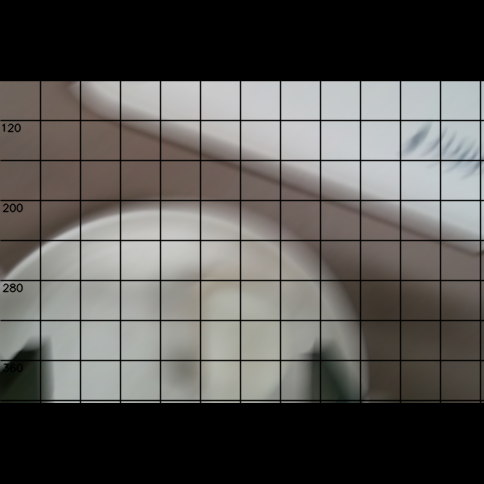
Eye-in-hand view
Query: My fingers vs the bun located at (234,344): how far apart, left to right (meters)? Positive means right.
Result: +0.025
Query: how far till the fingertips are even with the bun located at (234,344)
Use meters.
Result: 0.053
